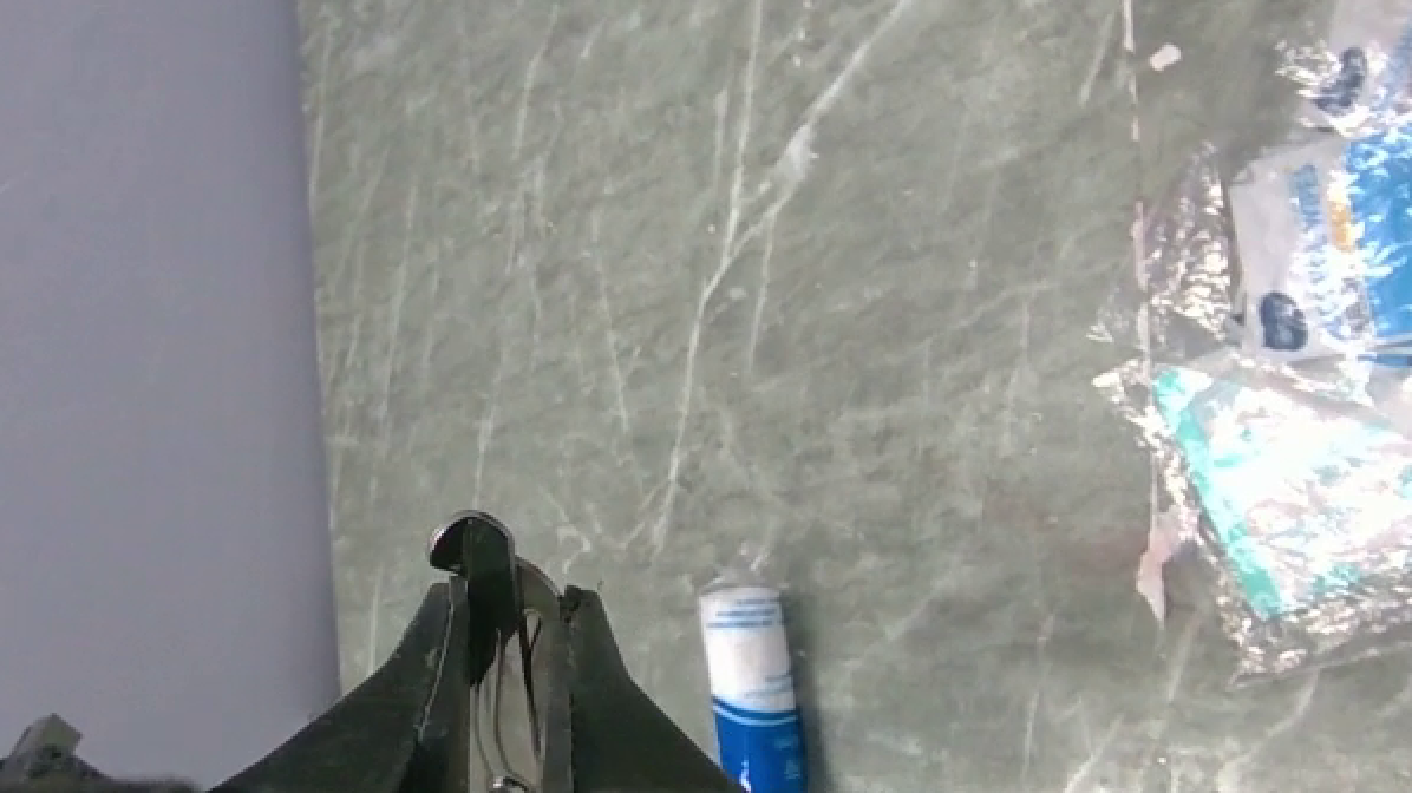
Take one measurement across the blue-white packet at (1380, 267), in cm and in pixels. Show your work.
Real span ≈ 4.9 cm
Endpoints: (1355, 138), (1396, 349)
Span in pixels = √((1396 - 1355)² + (349 - 138)²) = 215 px
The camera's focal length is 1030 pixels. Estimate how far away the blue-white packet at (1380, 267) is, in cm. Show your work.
Depth = focal length × real span / span in pixels = 1030 × 4.9 / 215 = 23.5 cm
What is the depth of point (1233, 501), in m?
0.260
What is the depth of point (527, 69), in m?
0.483
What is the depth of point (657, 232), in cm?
42.1
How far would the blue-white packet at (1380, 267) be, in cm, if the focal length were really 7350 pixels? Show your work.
Depth = focal length × real span / span in pixels = 7350 × 4.9 / 215 = 167.5 cm
